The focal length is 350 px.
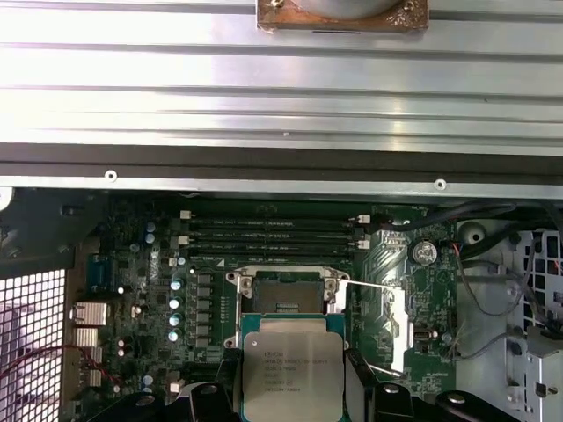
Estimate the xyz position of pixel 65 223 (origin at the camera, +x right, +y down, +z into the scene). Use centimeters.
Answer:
(-13.0, 0.5, 20.8)

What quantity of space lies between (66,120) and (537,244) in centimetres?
42.1

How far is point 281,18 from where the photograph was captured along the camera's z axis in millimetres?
302

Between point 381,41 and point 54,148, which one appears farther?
point 381,41

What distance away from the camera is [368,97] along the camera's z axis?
0.32m

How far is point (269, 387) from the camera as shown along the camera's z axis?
0.14m

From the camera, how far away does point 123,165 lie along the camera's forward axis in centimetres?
14.4

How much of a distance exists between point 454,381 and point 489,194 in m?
0.21

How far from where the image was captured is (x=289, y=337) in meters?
0.14

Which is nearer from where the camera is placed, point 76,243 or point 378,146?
point 76,243

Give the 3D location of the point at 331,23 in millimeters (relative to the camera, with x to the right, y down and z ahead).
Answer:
(43, -170, 305)

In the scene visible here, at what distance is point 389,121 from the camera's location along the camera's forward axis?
0.32m

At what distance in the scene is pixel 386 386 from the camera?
0.11 m

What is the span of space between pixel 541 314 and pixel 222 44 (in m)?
0.35

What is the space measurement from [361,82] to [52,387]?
344mm

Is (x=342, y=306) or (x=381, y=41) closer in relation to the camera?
(x=342, y=306)

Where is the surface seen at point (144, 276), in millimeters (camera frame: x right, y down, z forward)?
(-114, 51, 288)

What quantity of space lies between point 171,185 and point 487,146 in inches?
11.68

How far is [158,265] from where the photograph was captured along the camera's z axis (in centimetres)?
28.8

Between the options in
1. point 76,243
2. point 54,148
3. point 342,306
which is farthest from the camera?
point 342,306

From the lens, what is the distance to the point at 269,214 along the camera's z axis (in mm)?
291

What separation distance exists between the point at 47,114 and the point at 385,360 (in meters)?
0.37

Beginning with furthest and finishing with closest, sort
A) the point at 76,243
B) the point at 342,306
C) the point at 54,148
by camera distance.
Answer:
the point at 342,306, the point at 76,243, the point at 54,148
